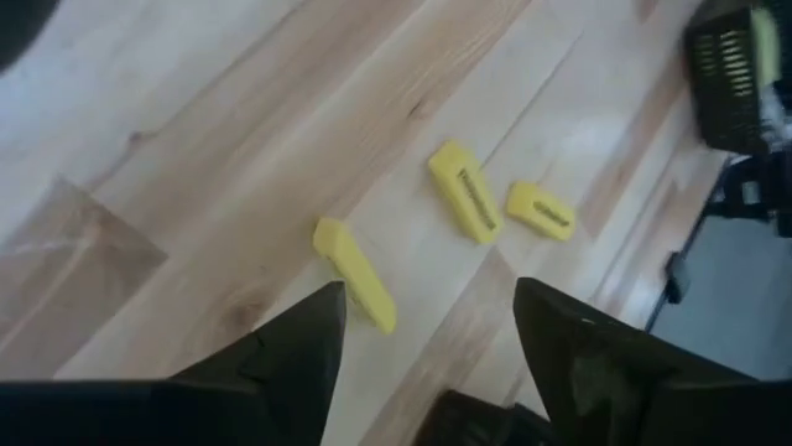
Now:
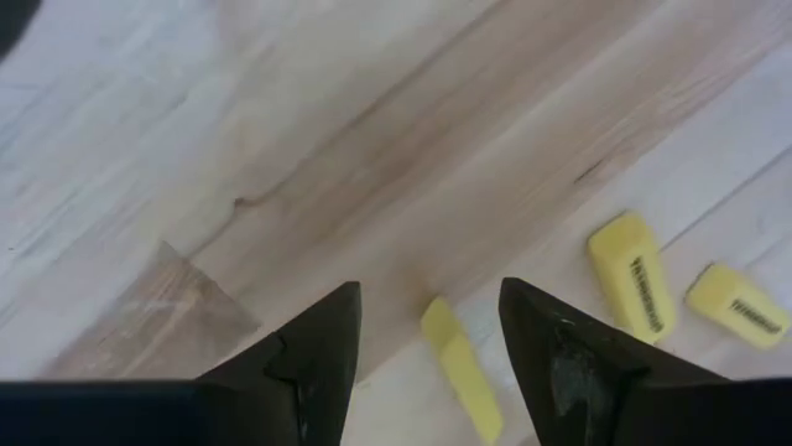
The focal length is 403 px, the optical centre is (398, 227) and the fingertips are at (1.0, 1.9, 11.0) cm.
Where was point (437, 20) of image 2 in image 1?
out of view
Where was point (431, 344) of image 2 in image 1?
[327, 259]
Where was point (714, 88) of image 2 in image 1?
[483, 50]
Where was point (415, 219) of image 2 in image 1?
[293, 150]
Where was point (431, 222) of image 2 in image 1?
[306, 152]
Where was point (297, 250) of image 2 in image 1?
[193, 180]
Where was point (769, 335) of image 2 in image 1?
[562, 227]
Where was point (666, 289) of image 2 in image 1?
[489, 194]
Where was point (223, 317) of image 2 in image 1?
[128, 250]
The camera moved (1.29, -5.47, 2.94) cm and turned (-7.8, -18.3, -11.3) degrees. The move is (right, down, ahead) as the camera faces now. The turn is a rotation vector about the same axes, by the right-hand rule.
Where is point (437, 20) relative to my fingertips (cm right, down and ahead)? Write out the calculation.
Same point in image 1: out of view, so can't triangulate
Depth by eye: about 11.4 cm
Right of the camera = (x - centre x) * depth / focal length = (437 - 398) * 11.4 / 403 = 1.1 cm
Down from the camera = (y - centre y) * depth / focal length = (20 - 227) * 11.4 / 403 = -5.9 cm
Offset = (right, down, depth) - fingertips = (1.1, -5.9, 11.4) - (1.0, 1.9, 11.0) = (0.1, -7.8, 0.4) cm
Is that point where the fingertips would close? no
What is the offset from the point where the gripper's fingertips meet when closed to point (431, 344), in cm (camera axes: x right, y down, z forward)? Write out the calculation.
Same point in image 1: (327, 259)
Lens distortion: small
Corrected for the turn = (327, 259) rotated by (7.8, 18.3, 11.3) degrees = (457, 202)
Parallax in y = 202 - 344 = -142 px
Pixels from centre = 202 - 227 = -25 px
Depth = (focal length * move down - pixels from centre * move ahead) / parallax = (403 * (-5.47) - (-25) * 2.94) / (-142) = (-2204.41 - (-73.5)) / (-142) = -2130.91 / (-142) = 15.0 cm
Right of the camera = (x - centre x) * depth / focal length = (431 - 398) * 15.0 / 403 = 1.2 cm
Down from the camera = (y - centre y) * depth / focal length = (344 - 227) * 15.0 / 403 = 4.4 cm
Offset = (right, down, depth) - fingertips = (1.2, 4.4, 15.0) - (1.0, 1.9, 11.0) = (0.2, 2.5, 4.0) cm
Is that point where the fingertips would close? no
